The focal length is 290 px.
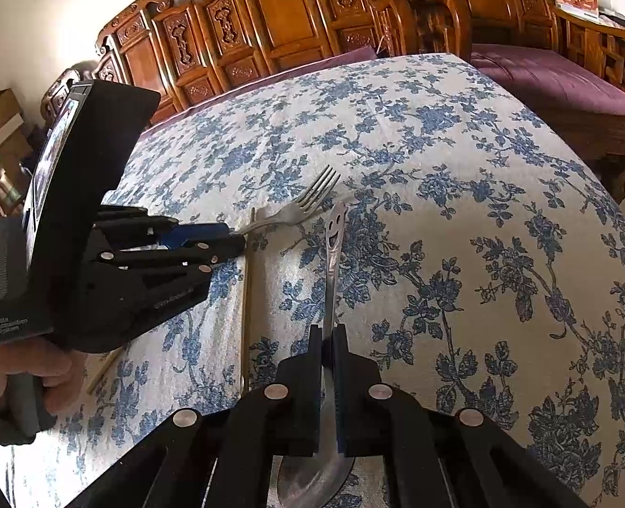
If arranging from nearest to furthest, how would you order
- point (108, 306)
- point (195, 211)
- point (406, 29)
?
1. point (108, 306)
2. point (195, 211)
3. point (406, 29)

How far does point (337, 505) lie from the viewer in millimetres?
97

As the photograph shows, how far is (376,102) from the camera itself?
323 millimetres

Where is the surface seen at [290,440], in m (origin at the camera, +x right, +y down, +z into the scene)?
(-0.006, 0.048, 0.064)

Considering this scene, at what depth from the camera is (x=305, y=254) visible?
19.8 cm

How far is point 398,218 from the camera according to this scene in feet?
0.638

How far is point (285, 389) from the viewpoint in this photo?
0.077 metres

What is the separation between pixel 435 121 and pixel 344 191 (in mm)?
141

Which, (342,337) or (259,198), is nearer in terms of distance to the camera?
(342,337)

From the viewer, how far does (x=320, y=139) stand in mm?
295

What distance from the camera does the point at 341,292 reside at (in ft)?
0.564

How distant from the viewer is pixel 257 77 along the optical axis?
1039mm

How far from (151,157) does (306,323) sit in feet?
1.576

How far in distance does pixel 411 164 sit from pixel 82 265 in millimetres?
235

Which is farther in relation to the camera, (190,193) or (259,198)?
(190,193)

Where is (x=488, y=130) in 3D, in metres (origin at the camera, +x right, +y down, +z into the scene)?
(0.172, -0.124, 0.232)

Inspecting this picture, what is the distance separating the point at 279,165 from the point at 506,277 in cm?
22.8
